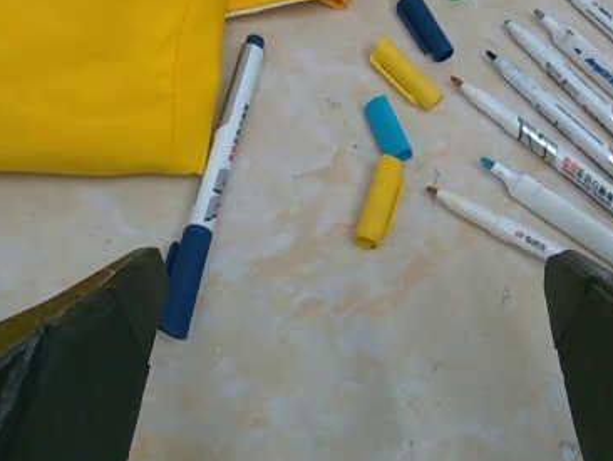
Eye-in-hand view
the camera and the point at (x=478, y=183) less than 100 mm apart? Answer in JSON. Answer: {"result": false}
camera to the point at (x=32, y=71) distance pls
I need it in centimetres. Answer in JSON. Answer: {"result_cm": 23.5}
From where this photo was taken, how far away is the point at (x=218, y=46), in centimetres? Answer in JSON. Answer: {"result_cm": 27.8}
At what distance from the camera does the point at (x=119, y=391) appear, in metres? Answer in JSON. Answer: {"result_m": 0.128}
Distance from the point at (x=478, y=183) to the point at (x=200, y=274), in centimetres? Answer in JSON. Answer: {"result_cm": 13.6}
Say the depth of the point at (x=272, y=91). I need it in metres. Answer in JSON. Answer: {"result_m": 0.293}
